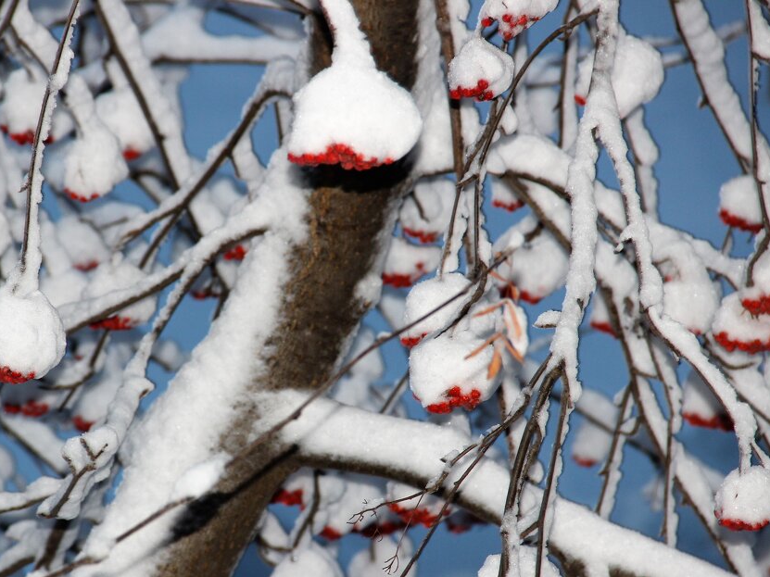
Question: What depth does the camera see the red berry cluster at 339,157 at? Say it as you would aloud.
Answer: one thousand one hundred seventy-eight millimetres

